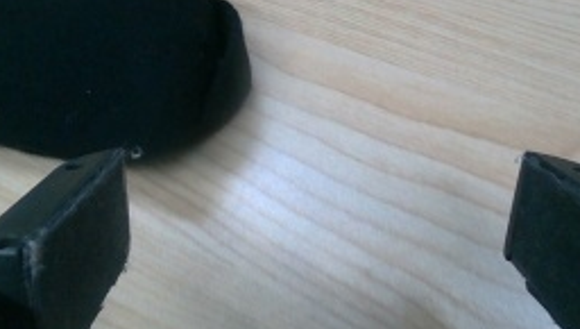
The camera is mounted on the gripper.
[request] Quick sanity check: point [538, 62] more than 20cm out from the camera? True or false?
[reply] False
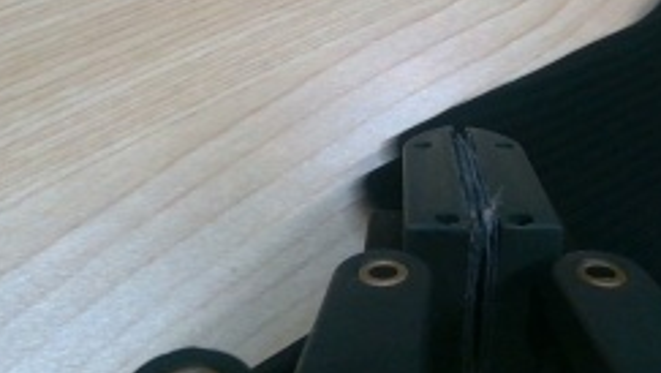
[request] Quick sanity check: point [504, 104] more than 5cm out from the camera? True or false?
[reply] True
